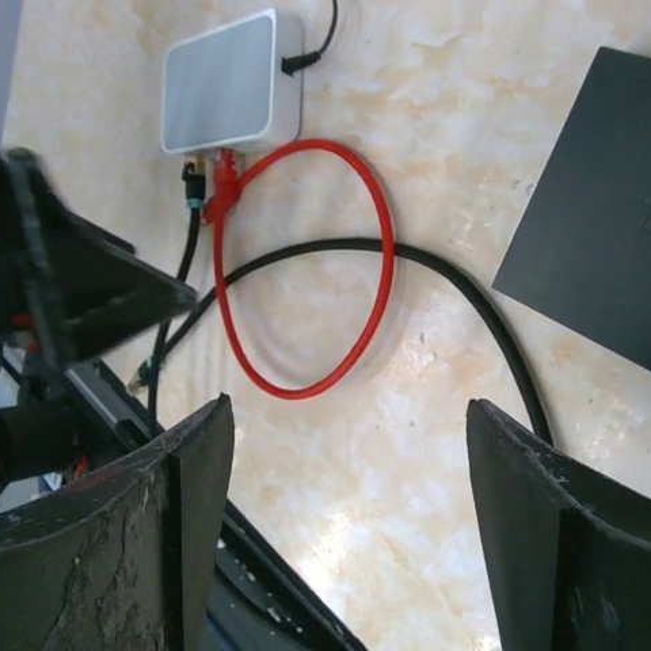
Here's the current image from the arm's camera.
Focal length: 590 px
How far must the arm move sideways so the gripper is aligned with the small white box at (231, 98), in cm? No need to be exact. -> Maybe 7 cm to the left.
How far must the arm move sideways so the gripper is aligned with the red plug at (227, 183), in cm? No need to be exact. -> Maybe 8 cm to the left.
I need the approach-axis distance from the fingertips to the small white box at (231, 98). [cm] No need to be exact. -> Still 24 cm.
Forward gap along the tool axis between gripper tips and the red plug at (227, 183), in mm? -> About 222 mm along the axis.
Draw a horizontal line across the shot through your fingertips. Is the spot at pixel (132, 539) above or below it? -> The spot at pixel (132, 539) appears below the fingertips in the shot.
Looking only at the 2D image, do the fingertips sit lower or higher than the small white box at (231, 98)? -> The fingertips are lower in the 2D image.
